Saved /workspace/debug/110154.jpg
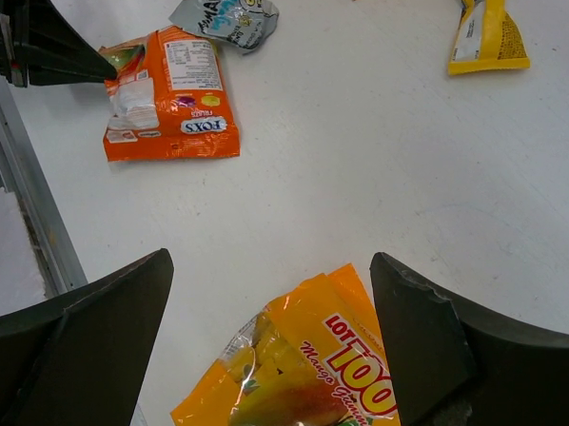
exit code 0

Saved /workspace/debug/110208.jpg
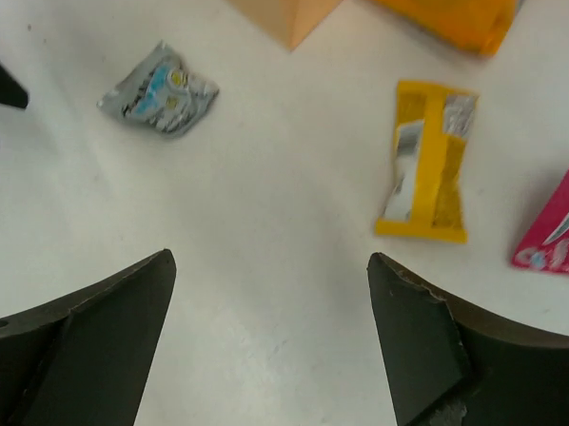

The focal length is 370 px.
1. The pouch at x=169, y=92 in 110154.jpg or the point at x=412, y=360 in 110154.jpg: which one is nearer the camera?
point at x=412, y=360 in 110154.jpg
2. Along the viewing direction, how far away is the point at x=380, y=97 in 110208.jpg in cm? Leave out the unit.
32.5
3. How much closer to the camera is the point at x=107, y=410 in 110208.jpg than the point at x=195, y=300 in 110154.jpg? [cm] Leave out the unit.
24.8
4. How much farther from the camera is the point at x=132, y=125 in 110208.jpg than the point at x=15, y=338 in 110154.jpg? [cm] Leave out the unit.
30.0
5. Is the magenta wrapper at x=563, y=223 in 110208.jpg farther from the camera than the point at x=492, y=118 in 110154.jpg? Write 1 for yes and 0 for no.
0
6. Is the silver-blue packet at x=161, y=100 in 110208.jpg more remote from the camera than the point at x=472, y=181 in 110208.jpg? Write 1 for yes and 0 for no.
1
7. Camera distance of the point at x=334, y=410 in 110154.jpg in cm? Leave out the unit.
23.4
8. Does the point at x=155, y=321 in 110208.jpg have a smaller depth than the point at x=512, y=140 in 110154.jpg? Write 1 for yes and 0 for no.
1
